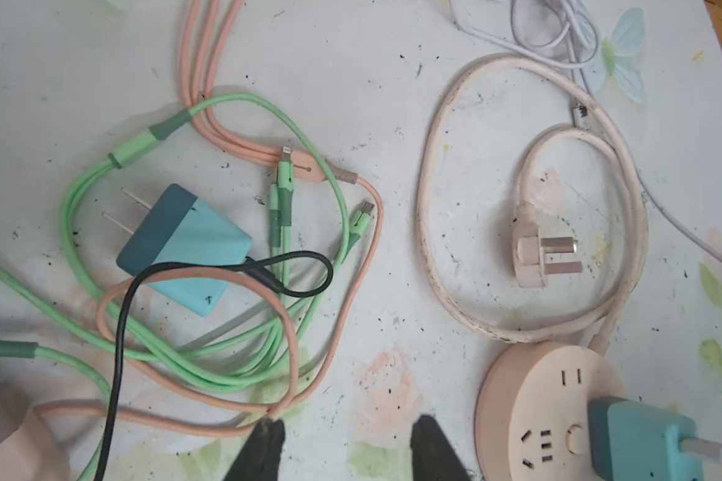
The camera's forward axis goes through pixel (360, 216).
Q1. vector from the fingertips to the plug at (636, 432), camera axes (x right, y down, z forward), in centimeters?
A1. (15.6, 6.3, 13.0)

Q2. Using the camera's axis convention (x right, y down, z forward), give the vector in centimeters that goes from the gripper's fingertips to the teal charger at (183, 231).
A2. (-7.2, -4.1, 9.0)

